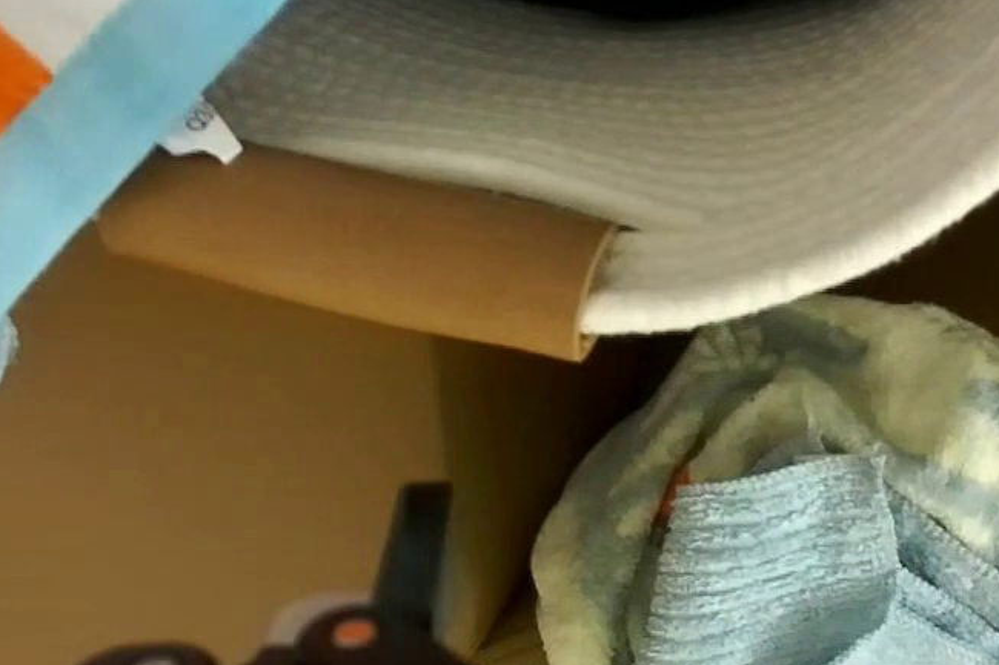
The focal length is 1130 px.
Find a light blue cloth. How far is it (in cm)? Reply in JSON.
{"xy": [799, 616], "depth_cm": 35.1}
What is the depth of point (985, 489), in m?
0.337
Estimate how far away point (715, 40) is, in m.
0.354
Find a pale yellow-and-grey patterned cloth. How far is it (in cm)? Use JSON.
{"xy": [919, 398], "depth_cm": 34.3}
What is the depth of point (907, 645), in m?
0.354
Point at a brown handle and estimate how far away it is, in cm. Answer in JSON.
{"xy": [369, 248], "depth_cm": 24.9}
